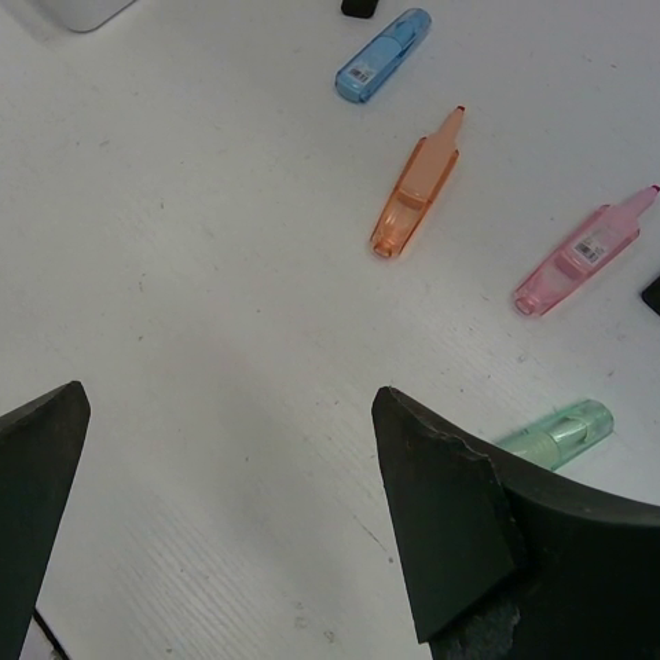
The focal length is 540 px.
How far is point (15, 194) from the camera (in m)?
0.362
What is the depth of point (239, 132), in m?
0.361
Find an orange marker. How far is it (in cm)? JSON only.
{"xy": [417, 186], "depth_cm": 32.4}
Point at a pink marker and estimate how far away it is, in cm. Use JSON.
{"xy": [582, 255], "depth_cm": 30.1}
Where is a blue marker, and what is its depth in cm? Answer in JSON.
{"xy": [381, 55], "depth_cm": 35.4}
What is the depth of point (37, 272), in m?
0.343
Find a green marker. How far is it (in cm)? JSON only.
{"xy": [554, 433], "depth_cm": 27.6}
